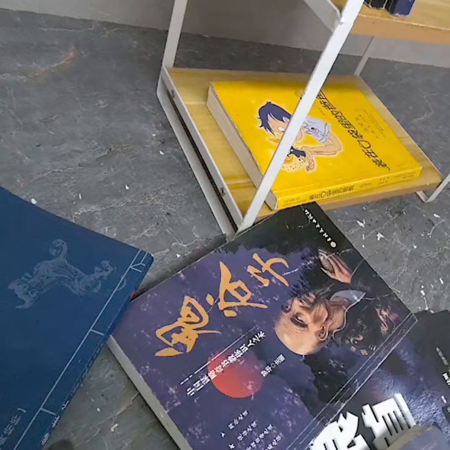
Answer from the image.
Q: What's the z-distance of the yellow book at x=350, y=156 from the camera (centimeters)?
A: It's 44.3 cm away.
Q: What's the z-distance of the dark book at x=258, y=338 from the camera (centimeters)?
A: It's 30.3 cm away.
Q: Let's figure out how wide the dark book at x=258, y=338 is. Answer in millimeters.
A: Roughly 144 mm.
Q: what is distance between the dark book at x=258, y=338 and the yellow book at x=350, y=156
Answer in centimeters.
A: Around 22.0 cm.
